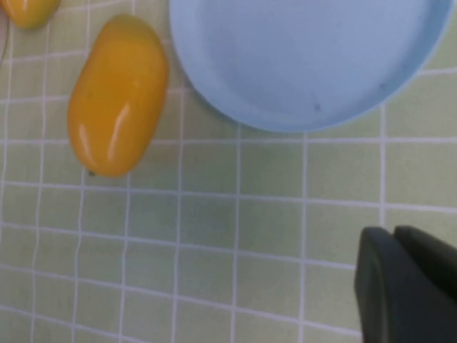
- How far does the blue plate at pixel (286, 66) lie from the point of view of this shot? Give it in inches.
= 11.5
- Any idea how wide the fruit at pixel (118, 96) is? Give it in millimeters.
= 63
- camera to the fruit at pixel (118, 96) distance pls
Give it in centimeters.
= 29.9
